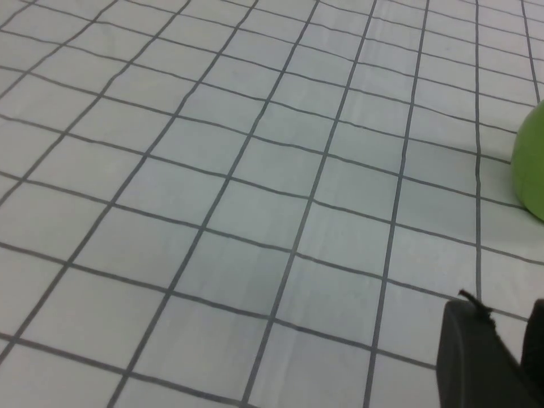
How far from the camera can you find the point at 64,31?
0.361 metres

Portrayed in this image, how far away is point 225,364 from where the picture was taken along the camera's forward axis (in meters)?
0.210

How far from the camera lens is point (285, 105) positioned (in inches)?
13.24

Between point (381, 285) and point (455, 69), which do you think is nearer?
point (381, 285)

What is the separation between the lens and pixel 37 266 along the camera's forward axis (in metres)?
0.233

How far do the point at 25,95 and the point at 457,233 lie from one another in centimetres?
25.9

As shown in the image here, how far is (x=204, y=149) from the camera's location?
29.7 centimetres

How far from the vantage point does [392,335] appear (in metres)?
0.227

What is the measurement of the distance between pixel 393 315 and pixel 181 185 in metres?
0.128

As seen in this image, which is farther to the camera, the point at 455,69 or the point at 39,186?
the point at 455,69

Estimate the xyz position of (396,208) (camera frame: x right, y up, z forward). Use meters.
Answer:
(0.070, -0.003, 0.283)

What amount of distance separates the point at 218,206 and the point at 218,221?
0.010 m

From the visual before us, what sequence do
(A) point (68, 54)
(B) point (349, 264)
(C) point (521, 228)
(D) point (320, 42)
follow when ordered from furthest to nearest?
(D) point (320, 42), (A) point (68, 54), (C) point (521, 228), (B) point (349, 264)

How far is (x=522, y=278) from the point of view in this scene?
0.259 metres

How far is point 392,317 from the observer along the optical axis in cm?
23.3

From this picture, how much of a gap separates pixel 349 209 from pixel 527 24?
33.4cm

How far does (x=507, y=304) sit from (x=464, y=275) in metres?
0.024

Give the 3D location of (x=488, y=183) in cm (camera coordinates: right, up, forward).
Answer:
(13.3, 1.2, 30.8)

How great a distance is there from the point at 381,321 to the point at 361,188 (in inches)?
3.39

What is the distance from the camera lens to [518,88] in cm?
39.2

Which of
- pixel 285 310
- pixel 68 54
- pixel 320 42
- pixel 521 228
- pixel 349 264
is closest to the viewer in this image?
pixel 285 310

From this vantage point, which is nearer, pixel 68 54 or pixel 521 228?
pixel 521 228

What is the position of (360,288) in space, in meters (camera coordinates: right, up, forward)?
(0.042, -0.040, 0.243)
